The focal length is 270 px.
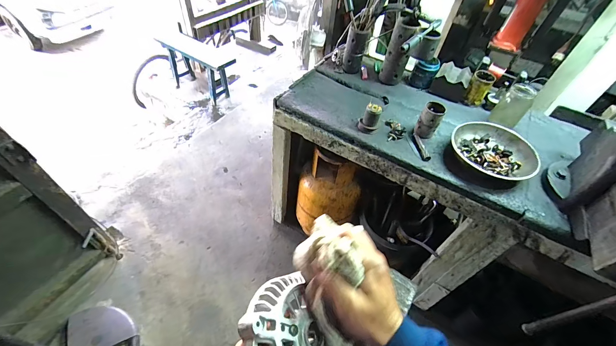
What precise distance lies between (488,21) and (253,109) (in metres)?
1.670

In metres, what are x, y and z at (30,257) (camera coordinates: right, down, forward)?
(-1.118, 0.341, 1.106)

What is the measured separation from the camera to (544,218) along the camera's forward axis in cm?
74.6

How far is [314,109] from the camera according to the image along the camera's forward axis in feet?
3.302

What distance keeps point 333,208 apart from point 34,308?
4.372 feet

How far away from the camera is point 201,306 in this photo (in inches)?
49.37

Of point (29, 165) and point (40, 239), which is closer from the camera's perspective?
point (29, 165)

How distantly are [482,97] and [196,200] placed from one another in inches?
61.68

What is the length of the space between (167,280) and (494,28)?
194.0cm

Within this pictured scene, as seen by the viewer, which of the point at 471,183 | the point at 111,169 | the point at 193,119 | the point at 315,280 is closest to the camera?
the point at 315,280

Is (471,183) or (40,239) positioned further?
(40,239)

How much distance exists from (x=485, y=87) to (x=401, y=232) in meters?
0.650

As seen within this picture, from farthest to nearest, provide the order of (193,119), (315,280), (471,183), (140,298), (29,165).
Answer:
(193,119) → (140,298) → (29,165) → (471,183) → (315,280)

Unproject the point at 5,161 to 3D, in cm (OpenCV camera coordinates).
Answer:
(-93.4, -3.7, 85.0)

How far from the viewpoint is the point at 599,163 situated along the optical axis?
70.7 centimetres

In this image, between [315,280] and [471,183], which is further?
[471,183]

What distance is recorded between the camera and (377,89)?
44.01 inches

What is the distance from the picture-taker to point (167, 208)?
1.632 metres

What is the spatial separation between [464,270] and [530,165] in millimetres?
417

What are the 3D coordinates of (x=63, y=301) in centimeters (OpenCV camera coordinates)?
(-109.9, 57.7, 123.5)

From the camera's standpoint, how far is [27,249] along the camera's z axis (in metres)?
1.086

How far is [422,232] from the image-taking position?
1.220 meters

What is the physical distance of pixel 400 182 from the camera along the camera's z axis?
2.984 ft
